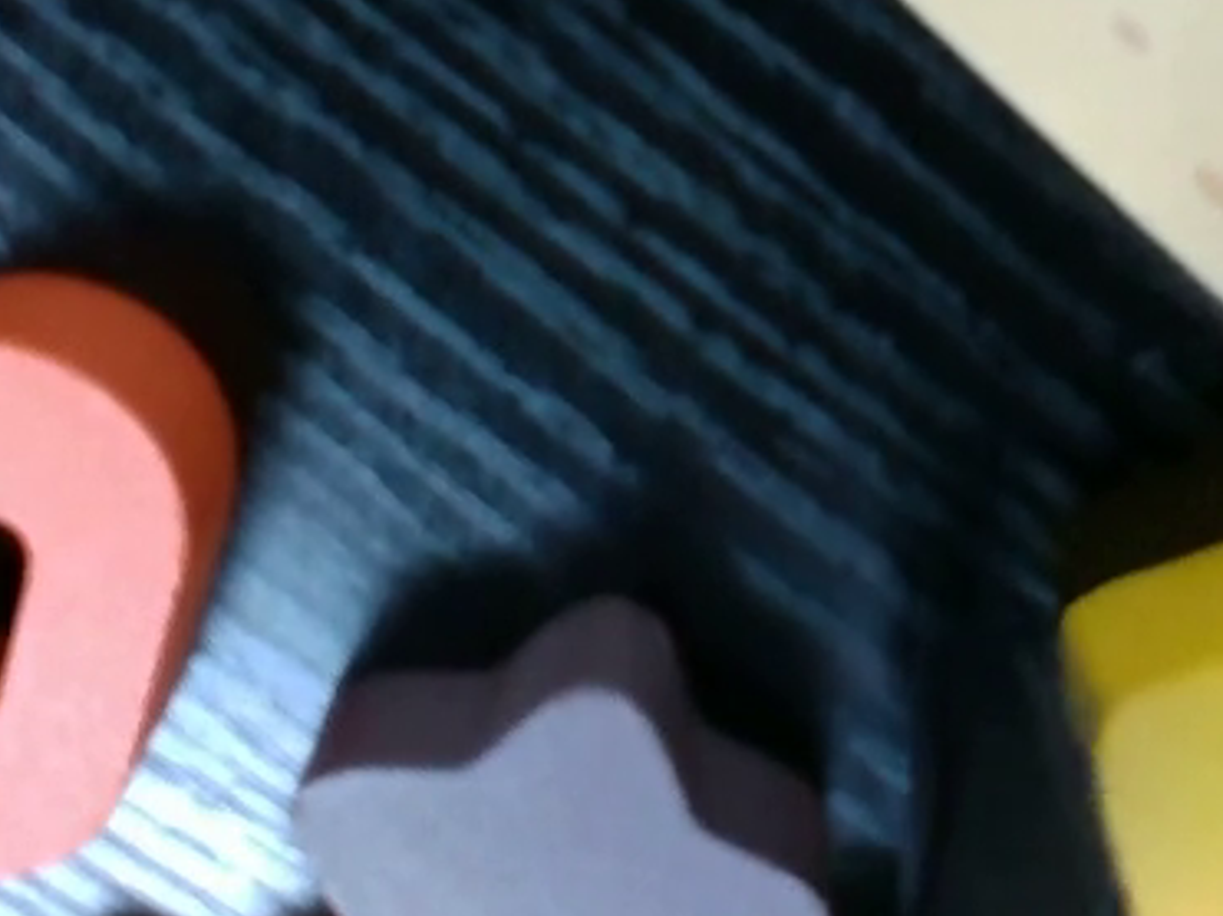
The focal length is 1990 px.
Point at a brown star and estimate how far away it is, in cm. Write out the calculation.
Pixel: (529, 831)
Edge pixels: (298, 802), (815, 802)
Apparent size = 815 - 298 = 517 px
Real size ~ 2.8 cm
Distance from the camera = focal length * real size / apparent size = 1990 * 2.8 / 517 = 10.8 cm
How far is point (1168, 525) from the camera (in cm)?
10.4
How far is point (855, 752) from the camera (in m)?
0.11
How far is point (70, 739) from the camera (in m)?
0.11
